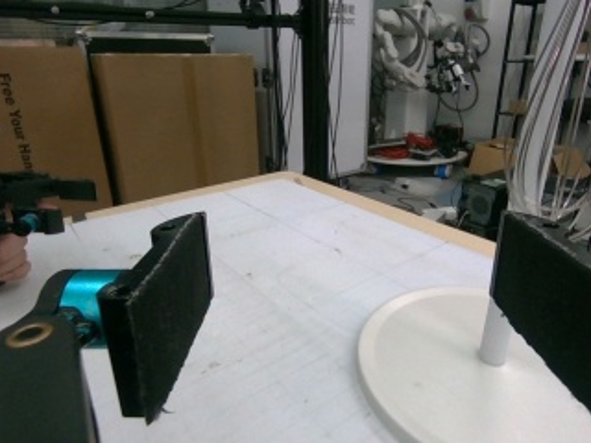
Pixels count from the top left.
<question>Could you estimate how far pixel 473,227 is from the camera (millimetres)? Answer in a sentence.</question>
<answer>The z-distance from the camera to pixel 473,227 is 1783 mm.</answer>
<question>From pixel 473,227, how far is pixel 277,335 (millimetres)? Answer in a sentence.</question>
<answer>From pixel 473,227 to pixel 277,335 it is 1644 mm.</answer>
<question>Of pixel 283,159 and pixel 67,312, which is a longer way from the camera? Answer in a sentence.</question>
<answer>Of pixel 283,159 and pixel 67,312, the more remote from the camera is pixel 283,159.</answer>
<question>What depth would a depth sensor at the camera report for pixel 521,412 (millimetres)? Answer in a sentence.</question>
<answer>Pixel 521,412 has a depth from the camera of 259 mm.</answer>
<question>Can you tell me which is farther away, pixel 174,255 or pixel 335,301? Answer in a sentence.</question>
<answer>Between pixel 174,255 and pixel 335,301, the greater distance from the camera belongs to pixel 335,301.</answer>
<question>Distance of pixel 277,335 from the lens (millimetres)? Answer in a sentence.</question>
<answer>From where the picture was taken, pixel 277,335 is about 362 mm away.</answer>
